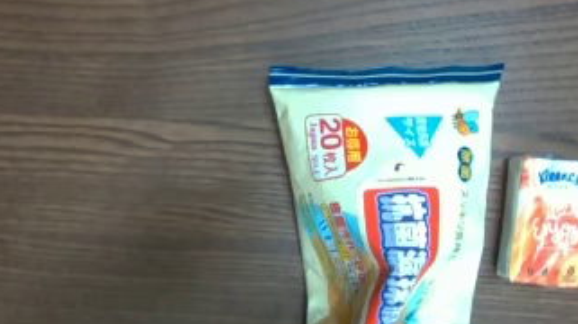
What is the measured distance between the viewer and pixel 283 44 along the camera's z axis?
1.208 ft

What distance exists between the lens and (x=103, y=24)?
0.37 meters

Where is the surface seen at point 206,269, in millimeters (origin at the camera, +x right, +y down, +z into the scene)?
(-51, 67, 360)

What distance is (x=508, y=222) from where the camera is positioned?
345mm

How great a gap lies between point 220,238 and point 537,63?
0.737ft

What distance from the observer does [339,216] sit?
0.32 m

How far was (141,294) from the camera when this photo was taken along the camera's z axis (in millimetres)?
360

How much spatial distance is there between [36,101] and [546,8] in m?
0.32

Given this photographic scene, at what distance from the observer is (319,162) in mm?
331

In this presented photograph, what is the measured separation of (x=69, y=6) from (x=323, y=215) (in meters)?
0.20

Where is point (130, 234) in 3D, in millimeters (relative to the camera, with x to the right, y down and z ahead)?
(-98, 45, 362)

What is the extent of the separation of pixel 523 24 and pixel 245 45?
17.2 centimetres

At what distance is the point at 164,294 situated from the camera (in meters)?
0.36

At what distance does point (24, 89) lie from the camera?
36.8 centimetres

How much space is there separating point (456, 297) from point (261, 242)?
123mm

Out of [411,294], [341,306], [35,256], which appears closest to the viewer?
[411,294]

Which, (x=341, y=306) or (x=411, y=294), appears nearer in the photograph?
(x=411, y=294)

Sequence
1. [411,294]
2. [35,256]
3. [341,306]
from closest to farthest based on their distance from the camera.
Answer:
1. [411,294]
2. [341,306]
3. [35,256]

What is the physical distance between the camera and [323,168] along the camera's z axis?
33.0 centimetres

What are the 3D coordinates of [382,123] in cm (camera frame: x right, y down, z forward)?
(5.2, -2.1, 33.0)

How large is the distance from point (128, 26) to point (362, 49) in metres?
0.14

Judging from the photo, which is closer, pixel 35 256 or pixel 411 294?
pixel 411 294

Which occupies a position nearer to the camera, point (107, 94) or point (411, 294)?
point (411, 294)
